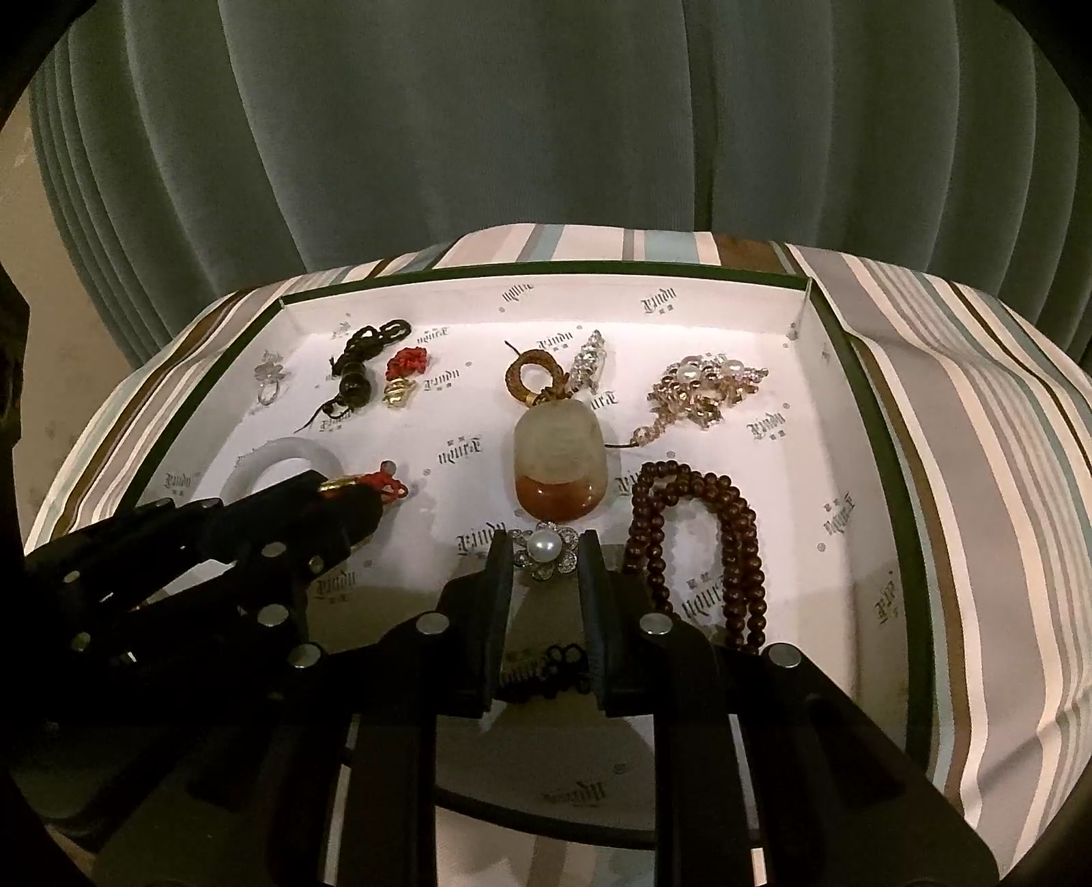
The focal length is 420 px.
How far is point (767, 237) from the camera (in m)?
0.48
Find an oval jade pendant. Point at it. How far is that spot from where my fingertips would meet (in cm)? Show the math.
Where the fingertips would meet: at (550, 558), depth ≈ 12.9 cm
Oval jade pendant: at (559, 439), depth ≈ 14.9 cm
Ahead = object depth - fingertip depth = 14.9 - 12.9 = 2.0 cm
Right of the fingertips ≈ 0.3 cm
Down from the fingertips ≈ -3.8 cm
Distance = sqrt(ahead^2 + right^2 + down^2) = sqrt(2.0^2 + 0.3^2 + (-3.8)^2) = 4.3 cm
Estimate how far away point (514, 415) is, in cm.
17.8
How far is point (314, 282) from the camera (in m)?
0.38
